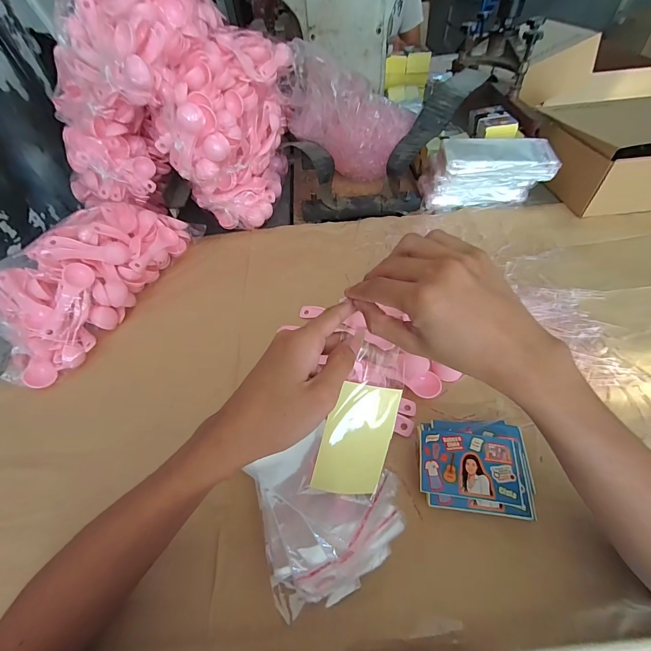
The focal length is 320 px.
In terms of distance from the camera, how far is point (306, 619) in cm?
27.3

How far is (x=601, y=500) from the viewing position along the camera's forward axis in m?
0.227

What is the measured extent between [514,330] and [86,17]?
662 mm

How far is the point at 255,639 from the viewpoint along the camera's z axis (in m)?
0.272

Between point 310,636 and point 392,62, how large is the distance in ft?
3.834

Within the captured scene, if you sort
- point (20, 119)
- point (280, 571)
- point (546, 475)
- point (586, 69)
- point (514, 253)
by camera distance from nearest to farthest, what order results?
point (280, 571) < point (546, 475) < point (514, 253) < point (586, 69) < point (20, 119)

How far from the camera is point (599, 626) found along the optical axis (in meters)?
0.269

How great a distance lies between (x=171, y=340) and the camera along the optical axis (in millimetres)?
505

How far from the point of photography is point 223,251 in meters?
0.593

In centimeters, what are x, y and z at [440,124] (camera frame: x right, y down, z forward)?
(22.7, -39.6, 63.7)

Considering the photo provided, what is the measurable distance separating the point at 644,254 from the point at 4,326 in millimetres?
914

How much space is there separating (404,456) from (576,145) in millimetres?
634

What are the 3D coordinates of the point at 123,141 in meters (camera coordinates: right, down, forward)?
(-0.337, -0.307, 0.539)

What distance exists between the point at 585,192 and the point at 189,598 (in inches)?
31.86

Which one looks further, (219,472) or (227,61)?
(227,61)

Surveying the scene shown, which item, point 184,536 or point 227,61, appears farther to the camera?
point 227,61

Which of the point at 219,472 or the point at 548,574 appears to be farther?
the point at 548,574

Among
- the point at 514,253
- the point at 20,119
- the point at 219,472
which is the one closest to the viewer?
the point at 219,472

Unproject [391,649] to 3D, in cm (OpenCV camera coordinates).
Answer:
(5.4, 26.7, 26.6)

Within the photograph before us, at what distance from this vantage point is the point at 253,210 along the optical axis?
61.5cm

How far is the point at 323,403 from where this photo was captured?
214 mm

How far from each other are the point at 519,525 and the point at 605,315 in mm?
322

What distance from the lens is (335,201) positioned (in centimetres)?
65.1
